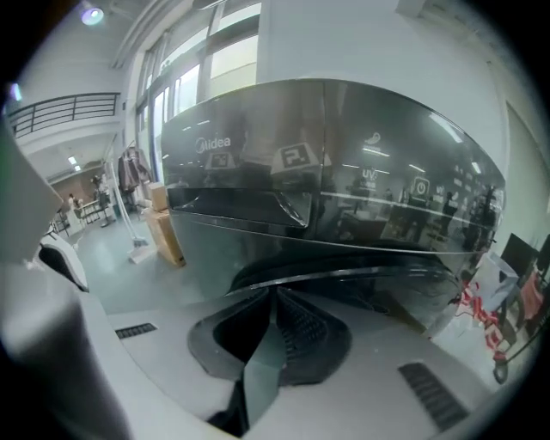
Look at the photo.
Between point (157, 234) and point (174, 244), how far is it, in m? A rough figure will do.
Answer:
0.19 m
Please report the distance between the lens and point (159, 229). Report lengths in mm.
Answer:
790 mm
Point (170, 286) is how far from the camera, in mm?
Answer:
766 mm
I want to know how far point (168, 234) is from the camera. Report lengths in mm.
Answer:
814 mm
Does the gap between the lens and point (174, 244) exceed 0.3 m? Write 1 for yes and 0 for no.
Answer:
1
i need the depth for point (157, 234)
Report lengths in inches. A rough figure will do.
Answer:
34 in
